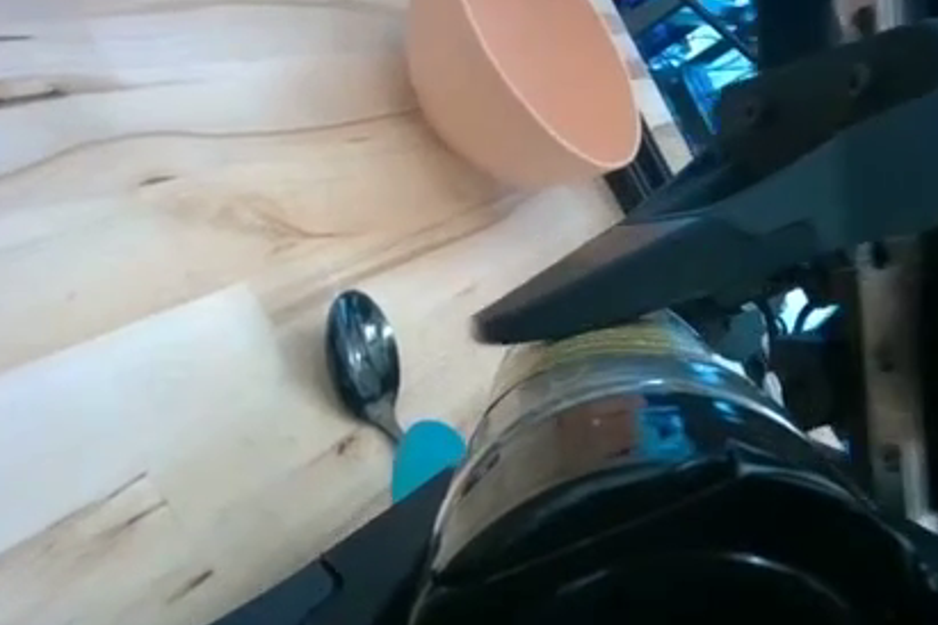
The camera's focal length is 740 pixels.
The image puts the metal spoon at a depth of 0.285 metres.
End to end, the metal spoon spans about 0.051 metres.
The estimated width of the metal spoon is 0.027 metres.
